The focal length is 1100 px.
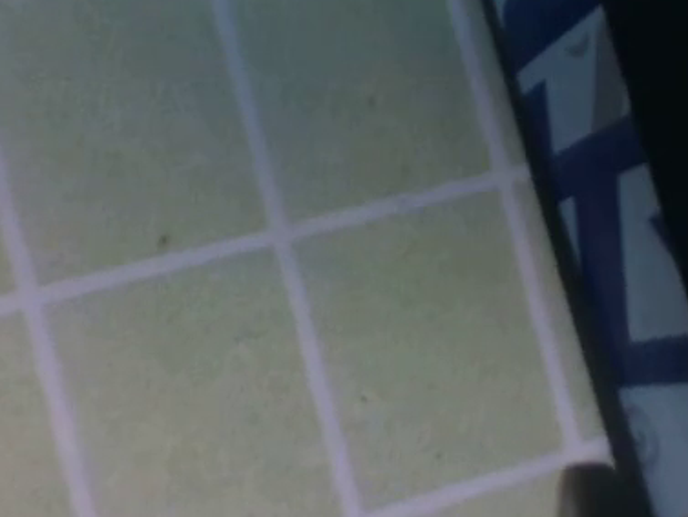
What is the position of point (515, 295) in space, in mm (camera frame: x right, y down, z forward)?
(29, 6, 189)

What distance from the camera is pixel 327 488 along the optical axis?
0.177 metres

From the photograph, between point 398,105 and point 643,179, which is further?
point 398,105

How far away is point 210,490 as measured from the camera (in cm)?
17.2

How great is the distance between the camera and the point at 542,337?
0.189m

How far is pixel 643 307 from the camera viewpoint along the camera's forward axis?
0.551 feet

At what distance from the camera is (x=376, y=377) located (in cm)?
18.1

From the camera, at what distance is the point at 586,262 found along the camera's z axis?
18.2 cm

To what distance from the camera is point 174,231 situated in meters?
0.178

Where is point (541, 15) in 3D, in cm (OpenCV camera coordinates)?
(3.2, -3.9, 18.3)

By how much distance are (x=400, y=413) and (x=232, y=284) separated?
35 mm

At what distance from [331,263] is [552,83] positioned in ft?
0.152

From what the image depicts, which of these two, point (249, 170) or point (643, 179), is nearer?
point (643, 179)

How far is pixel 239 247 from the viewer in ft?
0.590

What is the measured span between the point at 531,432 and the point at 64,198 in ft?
0.280

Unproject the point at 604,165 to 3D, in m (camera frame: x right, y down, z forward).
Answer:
(0.040, -0.014, 0.171)

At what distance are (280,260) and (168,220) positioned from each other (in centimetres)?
1.9

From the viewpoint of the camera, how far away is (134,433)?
171 mm
